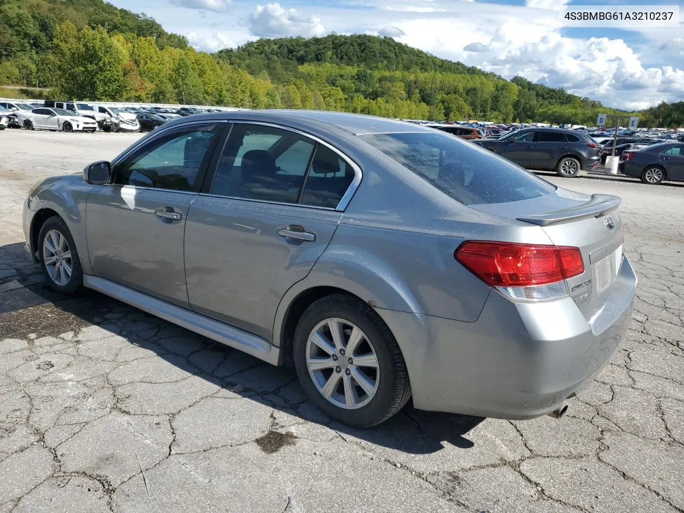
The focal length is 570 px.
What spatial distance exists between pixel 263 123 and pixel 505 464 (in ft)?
7.54

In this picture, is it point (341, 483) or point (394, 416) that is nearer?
point (341, 483)

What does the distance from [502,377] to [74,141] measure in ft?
88.9

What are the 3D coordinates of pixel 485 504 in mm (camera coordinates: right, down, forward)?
(602, 1040, 2402)

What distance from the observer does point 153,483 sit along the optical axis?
2.46m

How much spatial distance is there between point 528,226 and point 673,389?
188 centimetres

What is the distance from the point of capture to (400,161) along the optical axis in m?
2.94

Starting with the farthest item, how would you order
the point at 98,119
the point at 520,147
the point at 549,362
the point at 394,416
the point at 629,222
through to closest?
the point at 98,119 > the point at 520,147 > the point at 629,222 > the point at 394,416 > the point at 549,362

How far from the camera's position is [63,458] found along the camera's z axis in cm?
262

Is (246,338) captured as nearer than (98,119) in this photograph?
Yes

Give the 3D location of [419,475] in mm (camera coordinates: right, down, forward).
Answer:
(351, 989, 2580)

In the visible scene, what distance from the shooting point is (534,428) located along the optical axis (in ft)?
10.00

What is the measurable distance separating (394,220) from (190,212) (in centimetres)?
143

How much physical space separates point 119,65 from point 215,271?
74235mm

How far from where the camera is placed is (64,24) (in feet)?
230

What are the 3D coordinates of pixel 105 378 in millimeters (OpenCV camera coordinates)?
(-1409, 726, 3402)

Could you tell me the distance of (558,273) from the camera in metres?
2.47

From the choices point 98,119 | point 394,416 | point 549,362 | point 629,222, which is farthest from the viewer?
point 98,119

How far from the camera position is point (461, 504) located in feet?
7.84

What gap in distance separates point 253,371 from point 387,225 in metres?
1.47

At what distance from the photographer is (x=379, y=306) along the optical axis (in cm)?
265

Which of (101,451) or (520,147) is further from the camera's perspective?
(520,147)

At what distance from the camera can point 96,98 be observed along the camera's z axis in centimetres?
6812
